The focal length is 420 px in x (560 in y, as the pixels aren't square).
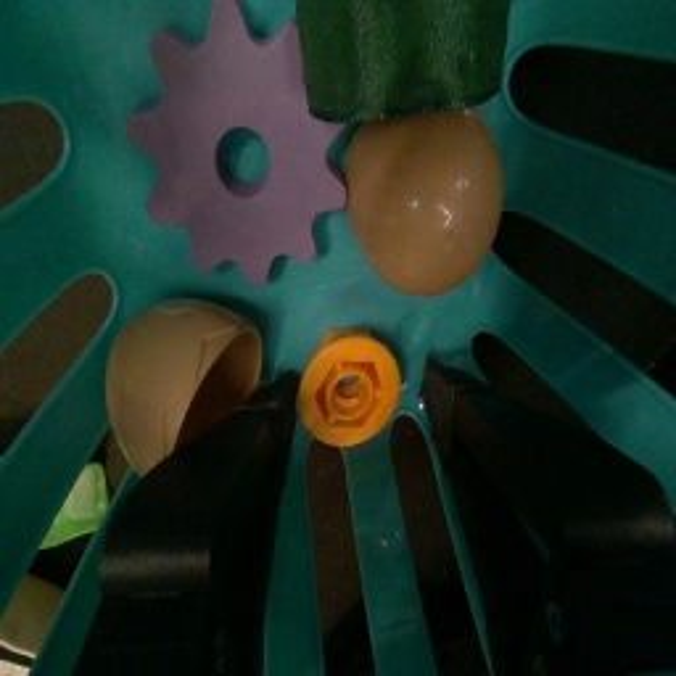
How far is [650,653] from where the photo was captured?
0.062 meters

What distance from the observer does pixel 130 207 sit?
0.114 metres

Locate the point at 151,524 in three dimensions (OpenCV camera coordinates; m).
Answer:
(-0.033, 0.025, 0.072)

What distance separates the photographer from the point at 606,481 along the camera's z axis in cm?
7.4

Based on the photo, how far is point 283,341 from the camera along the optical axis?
137mm

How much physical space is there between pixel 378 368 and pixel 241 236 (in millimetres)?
52

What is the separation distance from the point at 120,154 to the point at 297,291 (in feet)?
0.182

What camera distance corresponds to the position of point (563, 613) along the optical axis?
7.1 centimetres

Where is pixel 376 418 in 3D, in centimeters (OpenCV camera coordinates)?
(1.2, 2.1, 13.9)

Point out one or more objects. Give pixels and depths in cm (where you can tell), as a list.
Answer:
- small yellow-orange toy nut [352,386]: 13.9 cm
- green block [400,46]
- lilac plastic gear [241,165]

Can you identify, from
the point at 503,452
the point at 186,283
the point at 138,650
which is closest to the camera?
the point at 138,650

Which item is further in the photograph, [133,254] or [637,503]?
[133,254]

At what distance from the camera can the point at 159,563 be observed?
0.070 metres

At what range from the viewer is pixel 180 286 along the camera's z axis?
12.5 cm

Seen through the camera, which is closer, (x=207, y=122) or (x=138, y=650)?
(x=138, y=650)

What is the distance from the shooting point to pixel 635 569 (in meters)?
0.070

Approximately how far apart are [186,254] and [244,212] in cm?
2.5
